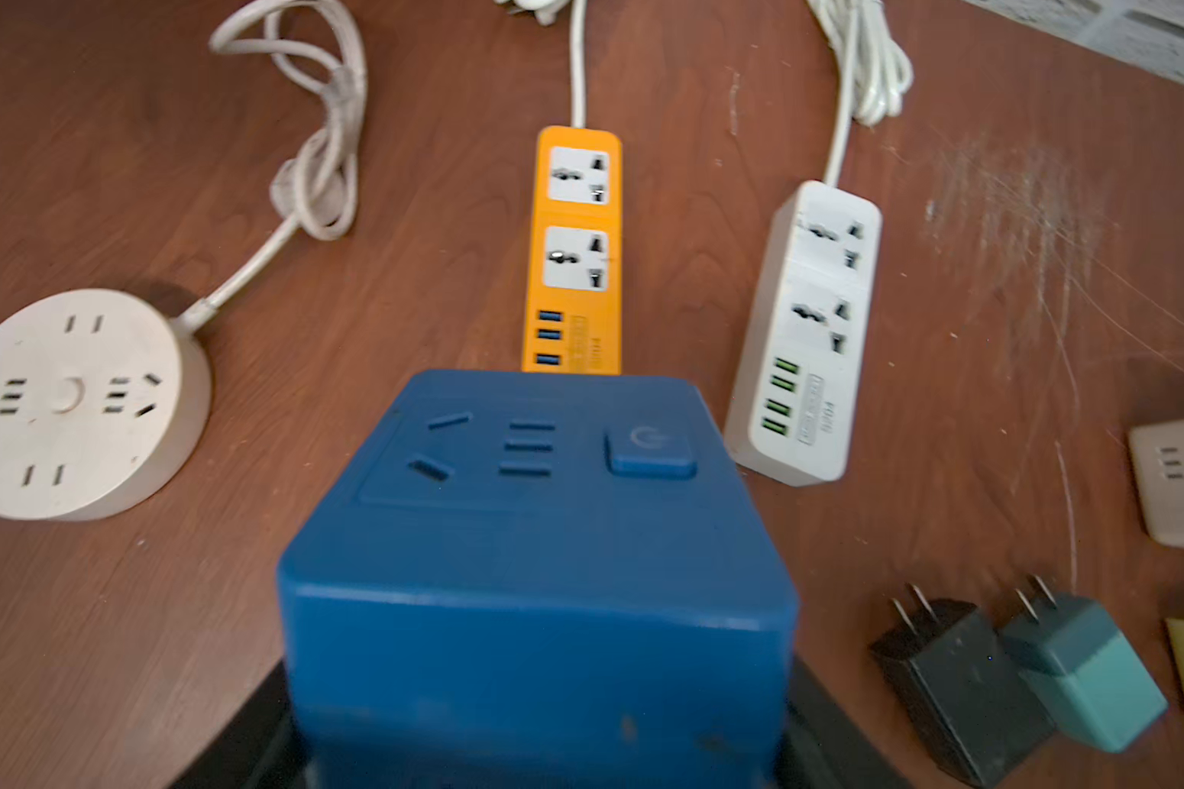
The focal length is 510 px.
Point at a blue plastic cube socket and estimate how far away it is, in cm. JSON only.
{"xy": [539, 588], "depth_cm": 5.7}
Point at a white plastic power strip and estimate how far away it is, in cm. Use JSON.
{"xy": [803, 332], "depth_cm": 27.3}
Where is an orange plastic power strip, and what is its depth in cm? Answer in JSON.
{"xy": [577, 244], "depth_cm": 28.0}
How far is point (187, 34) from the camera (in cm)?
33.9
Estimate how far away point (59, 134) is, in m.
0.306
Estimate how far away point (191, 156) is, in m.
0.310
